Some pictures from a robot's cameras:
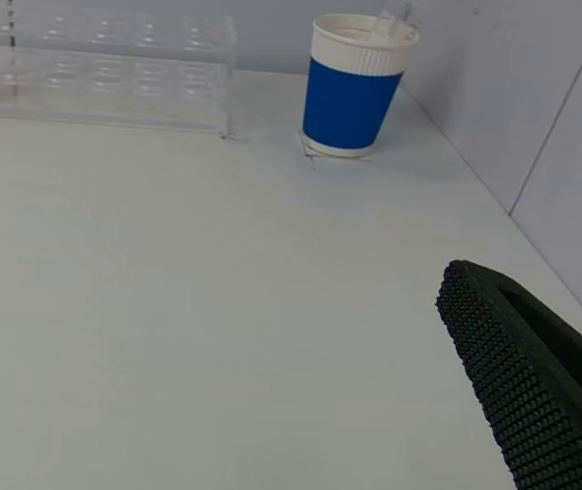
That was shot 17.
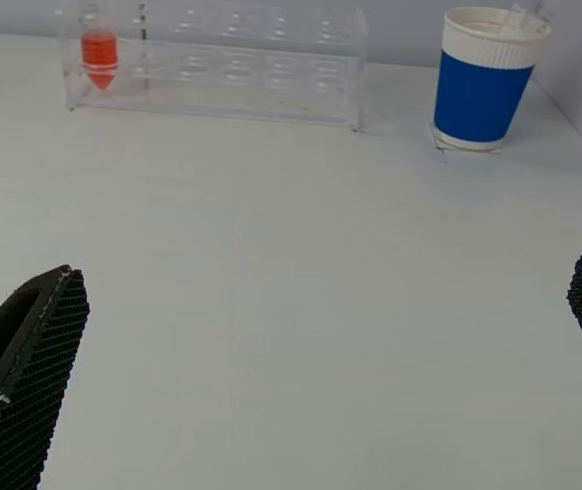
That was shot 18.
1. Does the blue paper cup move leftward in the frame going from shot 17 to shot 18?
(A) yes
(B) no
(B) no
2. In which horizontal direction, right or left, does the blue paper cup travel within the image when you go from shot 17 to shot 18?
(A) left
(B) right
(B) right
